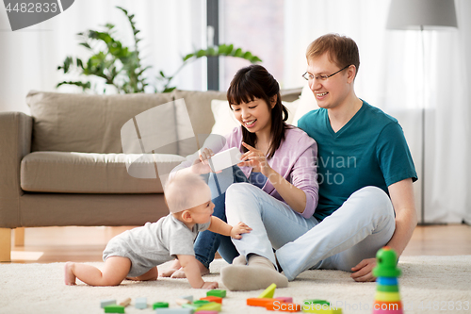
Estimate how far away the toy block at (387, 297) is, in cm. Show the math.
Edge pixels: (375, 295), (400, 297)
Actual size ≈ 6.1 cm
Size in pixels = √((400 − 375)² + (297 − 295)²) = 25 px
Focal length ≈ 1100 px
Distance = focal length × actual size ÷ size in pixels = 1100 × 6.1 ÷ 25 = 268.4 cm
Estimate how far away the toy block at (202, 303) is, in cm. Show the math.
Edge pixels: (193, 305), (207, 300)
Actual size ≈ 3.9 cm
Size in pixels = √((207 − 193)² + (305 − 300)²) = 15 px
Distance = focal length × actual size ÷ size in pixels = 1100 × 3.9 ÷ 15 = 286.0 cm
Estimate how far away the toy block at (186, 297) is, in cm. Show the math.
Edge pixels: (180, 297), (193, 297)
Actual size ≈ 3.4 cm
Size in pixels = 193 − 180 = 13 px
Distance = focal length × actual size ÷ size in pixels = 1100 × 3.4 ÷ 13 = 287.7 cm
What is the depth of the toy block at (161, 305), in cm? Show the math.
Edge pixels: (152, 306), (168, 303)
Actual size ≈ 4.3 cm
Size in pixels = √((168 − 152)² + (306 − 303)²) = 16 px
Distance = focal length × actual size ÷ size in pixels = 1100 × 4.3 ÷ 16 = 295.6 cm
